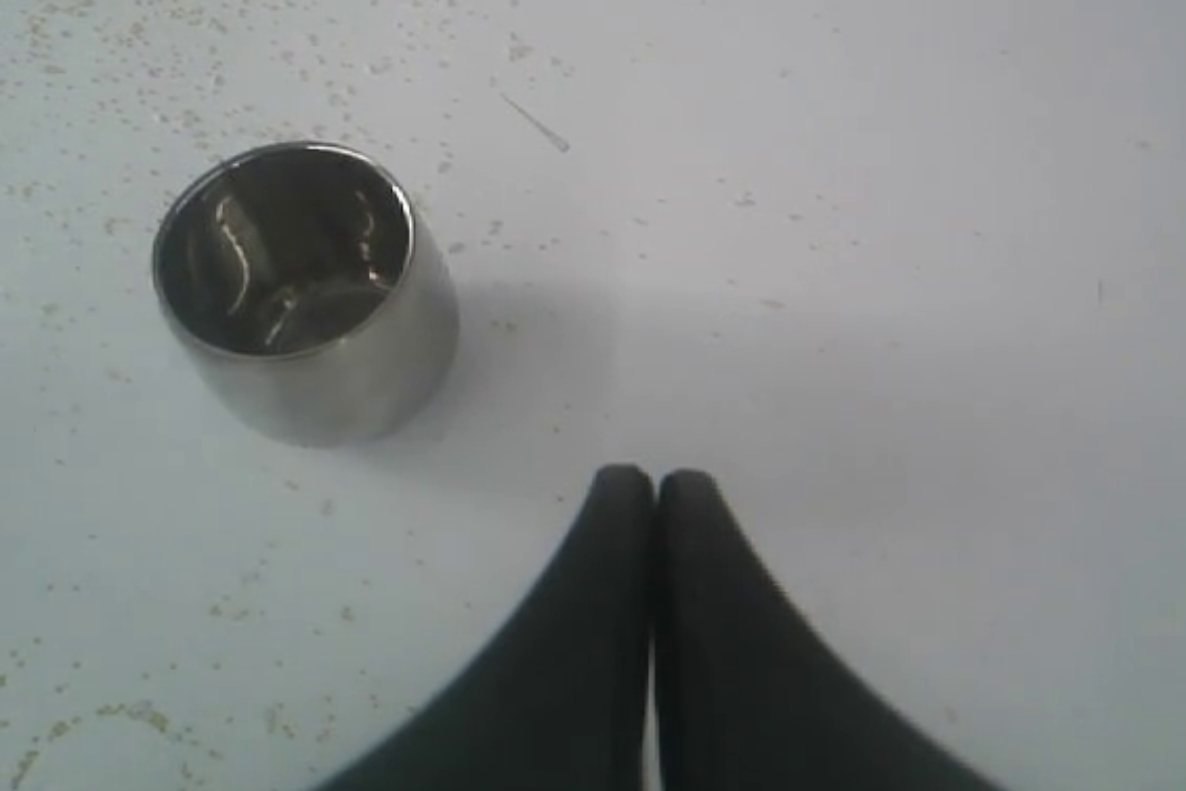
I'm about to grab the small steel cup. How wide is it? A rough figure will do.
Just about 7cm.
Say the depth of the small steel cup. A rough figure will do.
The depth is 36cm.
